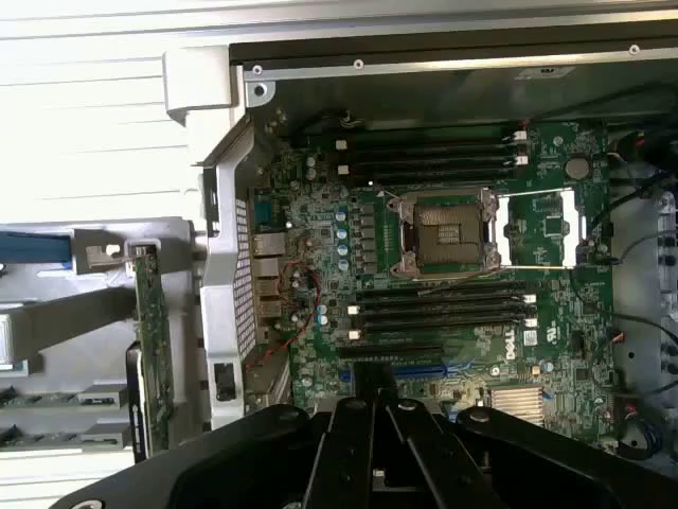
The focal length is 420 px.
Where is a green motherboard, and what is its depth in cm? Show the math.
Position in the image: (537, 365)
Endpoints: (260, 292), (611, 281)
Size in pixels = sqrt((611 - 260)^2 + (292 - 281)^2) = 351 px
Actual size: about 30.4 cm
Depth = focal length * actual size / size in pixels = 420 * 30.4 / 351 = 36.4 cm
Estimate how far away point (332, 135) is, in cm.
35.2
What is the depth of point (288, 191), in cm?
35.6
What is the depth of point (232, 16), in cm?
36.6
